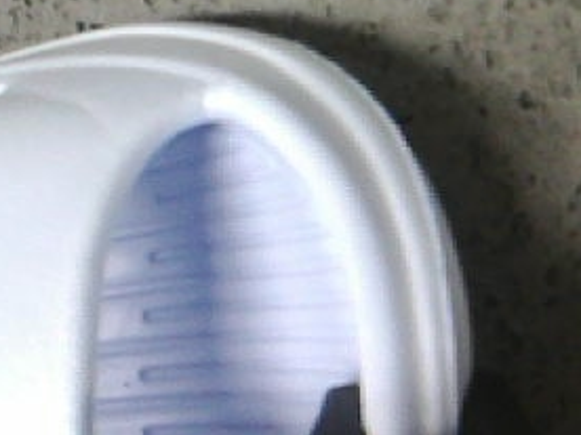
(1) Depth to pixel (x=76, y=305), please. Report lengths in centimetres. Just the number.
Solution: 14
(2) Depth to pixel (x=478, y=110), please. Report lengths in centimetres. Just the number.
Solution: 14
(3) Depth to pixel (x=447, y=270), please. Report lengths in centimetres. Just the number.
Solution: 11
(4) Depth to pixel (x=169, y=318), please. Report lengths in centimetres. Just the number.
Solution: 15
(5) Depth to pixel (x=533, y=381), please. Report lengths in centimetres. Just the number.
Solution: 13
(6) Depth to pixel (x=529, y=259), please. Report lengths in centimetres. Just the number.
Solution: 14
